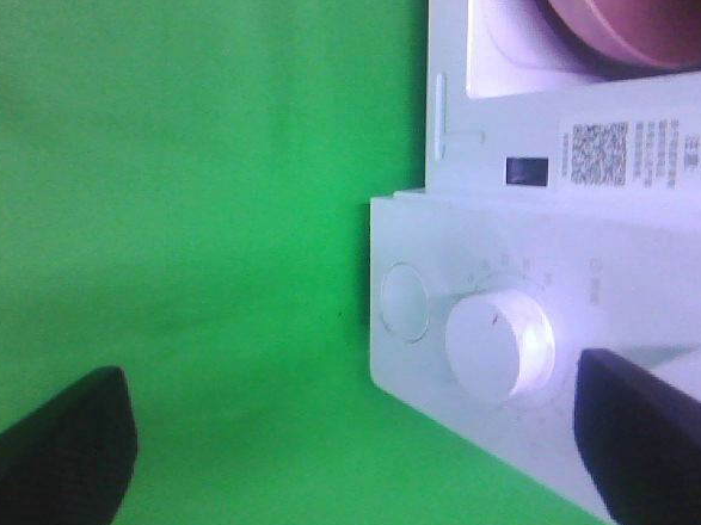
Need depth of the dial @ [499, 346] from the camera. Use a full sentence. The distance between the camera and the dial @ [499, 346] comes out to 19.8 cm.
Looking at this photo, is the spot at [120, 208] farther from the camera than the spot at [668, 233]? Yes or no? yes
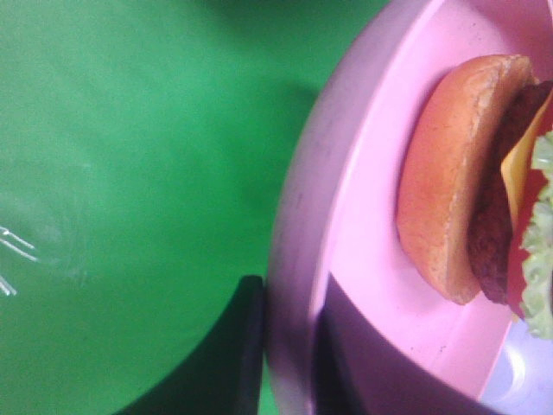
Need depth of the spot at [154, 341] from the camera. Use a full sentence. The distance between the camera and the spot at [154, 341] comes out to 24.1 cm.
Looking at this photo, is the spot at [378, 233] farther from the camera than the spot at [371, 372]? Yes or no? yes
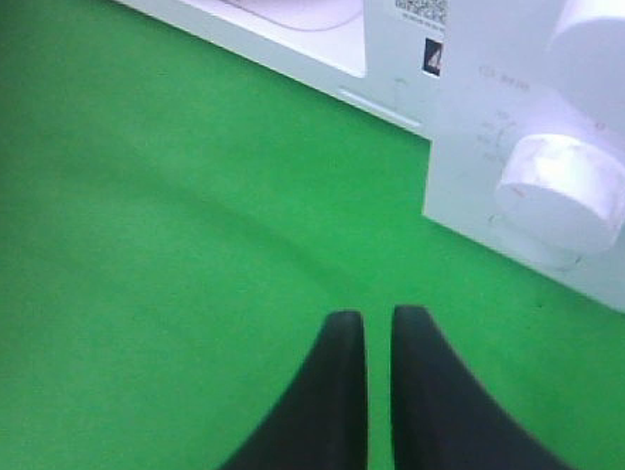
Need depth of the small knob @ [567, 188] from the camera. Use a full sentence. The distance between the camera and the small knob @ [567, 188] comes out to 17.7 cm.
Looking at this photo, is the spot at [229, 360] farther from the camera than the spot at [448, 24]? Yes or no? yes
